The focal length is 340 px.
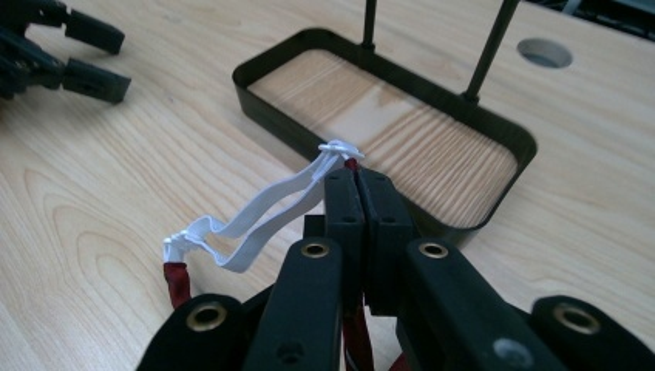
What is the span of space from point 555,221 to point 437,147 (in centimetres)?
8.5

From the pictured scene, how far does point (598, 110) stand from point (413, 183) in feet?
0.602

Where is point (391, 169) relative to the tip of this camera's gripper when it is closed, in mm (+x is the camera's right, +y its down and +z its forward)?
(33, -17, 107)

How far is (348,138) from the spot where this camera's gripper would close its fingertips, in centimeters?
12.9

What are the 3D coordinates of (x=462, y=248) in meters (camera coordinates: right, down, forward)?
(0.079, 0.037, 0.195)

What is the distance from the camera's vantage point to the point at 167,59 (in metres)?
0.304

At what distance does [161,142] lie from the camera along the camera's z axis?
244 millimetres

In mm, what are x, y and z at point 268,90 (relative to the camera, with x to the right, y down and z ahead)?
(-46, -74, 264)

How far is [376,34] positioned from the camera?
0.328 m

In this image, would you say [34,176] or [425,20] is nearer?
[34,176]

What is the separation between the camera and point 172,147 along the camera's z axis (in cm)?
24.2

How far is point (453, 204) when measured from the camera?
0.671ft

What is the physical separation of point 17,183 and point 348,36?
0.287m

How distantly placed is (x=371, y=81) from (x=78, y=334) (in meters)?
0.250

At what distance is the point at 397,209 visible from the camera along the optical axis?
3.36 inches

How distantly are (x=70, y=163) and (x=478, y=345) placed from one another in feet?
0.901

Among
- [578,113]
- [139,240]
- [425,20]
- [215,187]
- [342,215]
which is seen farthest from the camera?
[425,20]

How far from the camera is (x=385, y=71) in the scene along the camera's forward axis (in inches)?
10.47

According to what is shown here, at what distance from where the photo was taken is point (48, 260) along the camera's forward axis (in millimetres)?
190

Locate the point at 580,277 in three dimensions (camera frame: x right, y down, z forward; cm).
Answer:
(14.3, 5.2, 18.8)

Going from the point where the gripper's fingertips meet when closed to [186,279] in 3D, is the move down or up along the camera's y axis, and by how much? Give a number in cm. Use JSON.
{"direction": "down", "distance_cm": 4.4}

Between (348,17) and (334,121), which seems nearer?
(334,121)

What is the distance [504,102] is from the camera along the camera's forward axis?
0.272 m

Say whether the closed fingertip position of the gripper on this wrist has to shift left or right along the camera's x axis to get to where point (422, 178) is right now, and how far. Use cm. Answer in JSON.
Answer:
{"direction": "right", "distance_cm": 5.2}

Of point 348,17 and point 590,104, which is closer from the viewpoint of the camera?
point 590,104

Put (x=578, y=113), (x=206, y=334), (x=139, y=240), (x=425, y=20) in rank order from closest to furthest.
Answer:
(x=206, y=334) < (x=139, y=240) < (x=578, y=113) < (x=425, y=20)

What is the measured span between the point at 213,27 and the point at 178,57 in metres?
0.058
